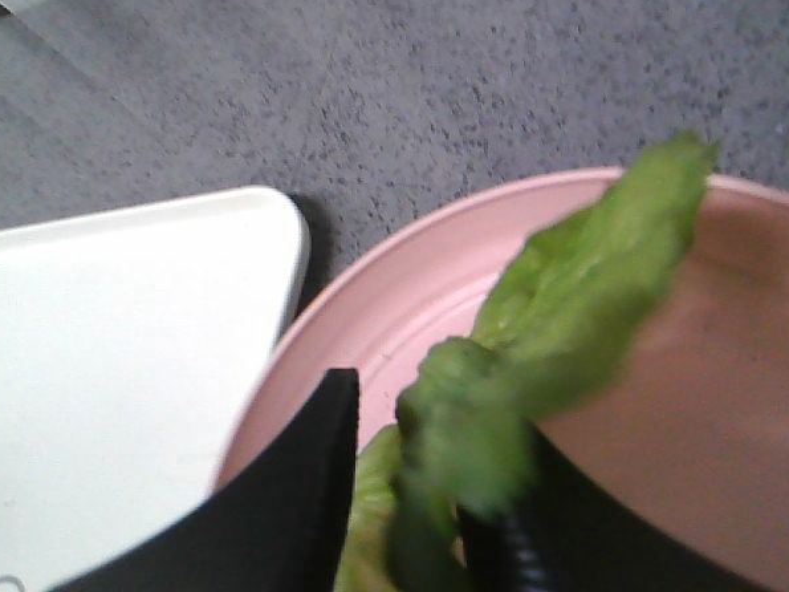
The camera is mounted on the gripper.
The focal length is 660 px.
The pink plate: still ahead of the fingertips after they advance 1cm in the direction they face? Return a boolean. True
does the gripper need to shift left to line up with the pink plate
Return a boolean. False
